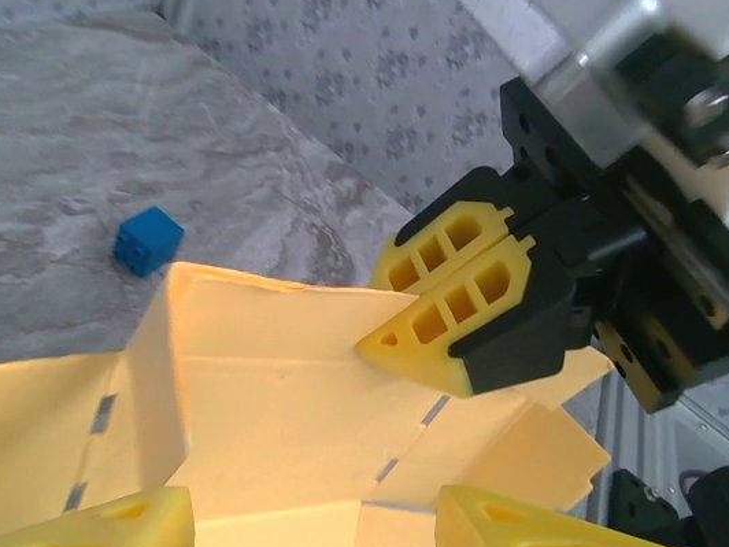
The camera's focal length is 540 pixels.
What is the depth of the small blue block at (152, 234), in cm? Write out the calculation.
Actual size ≈ 5.0 cm
Edges: (125, 266), (169, 216)
Apparent size = √((169 − 125)² + (266 − 216)²) = 67 px
Depth = focal length × actual size / apparent size = 540 × 5.0 / 67 = 40.3 cm
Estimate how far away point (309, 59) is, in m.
0.677
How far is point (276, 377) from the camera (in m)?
0.176
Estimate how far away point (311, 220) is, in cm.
54.7
